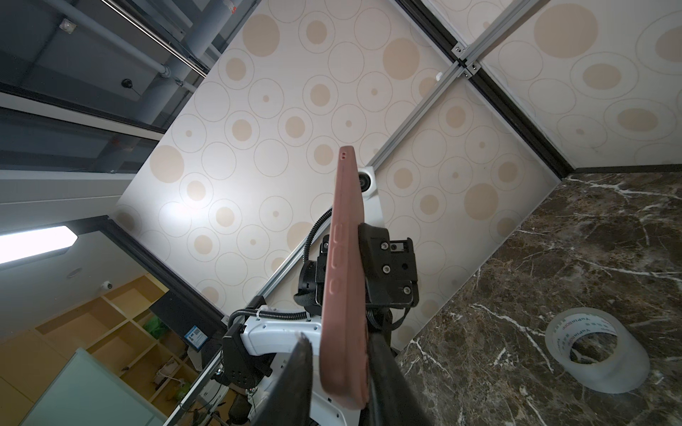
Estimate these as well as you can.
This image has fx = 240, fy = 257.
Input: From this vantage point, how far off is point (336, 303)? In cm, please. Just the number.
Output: 10.6
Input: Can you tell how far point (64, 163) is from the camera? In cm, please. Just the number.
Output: 199.6
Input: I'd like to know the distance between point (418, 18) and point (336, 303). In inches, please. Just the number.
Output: 30.8
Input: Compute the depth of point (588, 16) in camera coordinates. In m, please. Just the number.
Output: 0.409
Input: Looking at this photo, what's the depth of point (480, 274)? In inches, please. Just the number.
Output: 26.4
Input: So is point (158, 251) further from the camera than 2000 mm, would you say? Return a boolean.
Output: False
